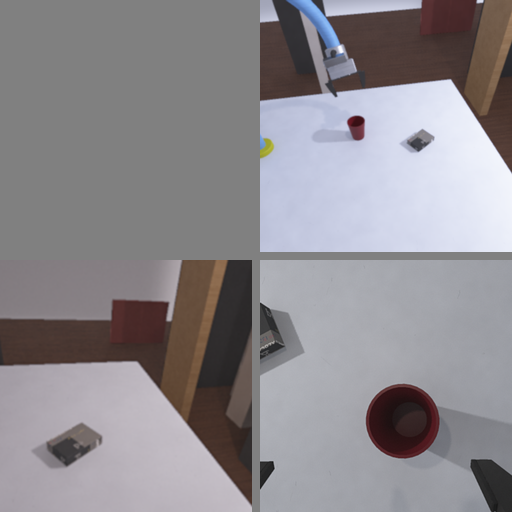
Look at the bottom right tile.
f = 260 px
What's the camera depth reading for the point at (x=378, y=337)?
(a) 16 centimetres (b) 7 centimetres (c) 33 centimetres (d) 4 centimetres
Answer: c
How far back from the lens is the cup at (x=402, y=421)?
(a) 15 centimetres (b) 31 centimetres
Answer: b
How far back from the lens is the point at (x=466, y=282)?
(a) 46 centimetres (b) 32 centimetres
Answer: b
